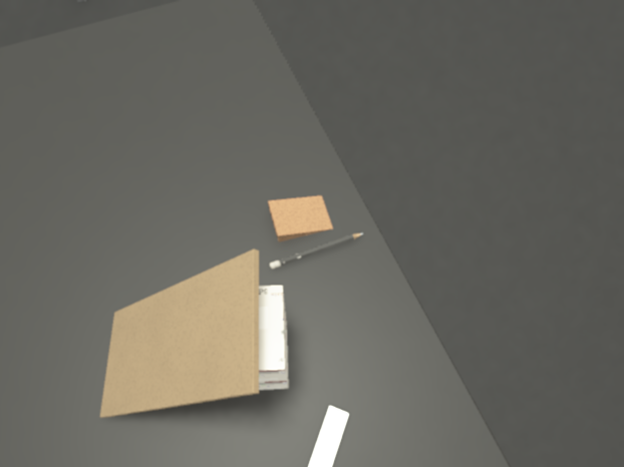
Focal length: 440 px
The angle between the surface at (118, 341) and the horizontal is 43°.
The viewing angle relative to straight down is 26°.
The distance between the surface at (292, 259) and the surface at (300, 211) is 0.059 m.
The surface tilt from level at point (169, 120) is 0°.
